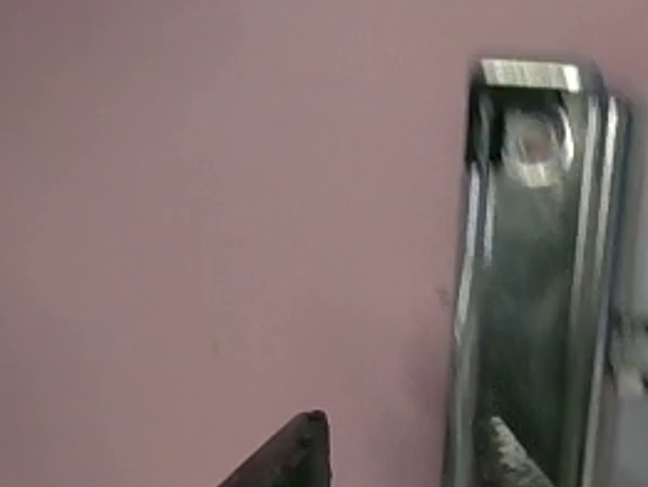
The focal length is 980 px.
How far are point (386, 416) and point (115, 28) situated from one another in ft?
0.279

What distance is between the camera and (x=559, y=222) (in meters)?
0.164

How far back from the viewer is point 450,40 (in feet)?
0.547

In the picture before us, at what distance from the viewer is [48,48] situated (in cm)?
18.6

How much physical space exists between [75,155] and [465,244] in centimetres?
7.4

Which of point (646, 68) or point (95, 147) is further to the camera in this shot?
point (95, 147)

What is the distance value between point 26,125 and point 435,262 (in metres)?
0.080

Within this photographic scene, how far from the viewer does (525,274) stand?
167mm

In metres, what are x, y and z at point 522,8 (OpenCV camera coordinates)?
(0.033, -0.039, 0.163)

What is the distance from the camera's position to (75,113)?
18.7 centimetres

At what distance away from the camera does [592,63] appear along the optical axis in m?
0.160

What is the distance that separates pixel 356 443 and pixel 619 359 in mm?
51

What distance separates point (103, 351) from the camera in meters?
0.192

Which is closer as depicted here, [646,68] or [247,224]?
[646,68]

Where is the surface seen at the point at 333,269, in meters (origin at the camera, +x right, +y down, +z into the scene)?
(0.002, 0.005, 0.178)

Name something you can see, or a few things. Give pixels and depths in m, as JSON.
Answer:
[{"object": "silver clip", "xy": [540, 314], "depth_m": 0.166}]

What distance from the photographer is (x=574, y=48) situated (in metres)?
0.161
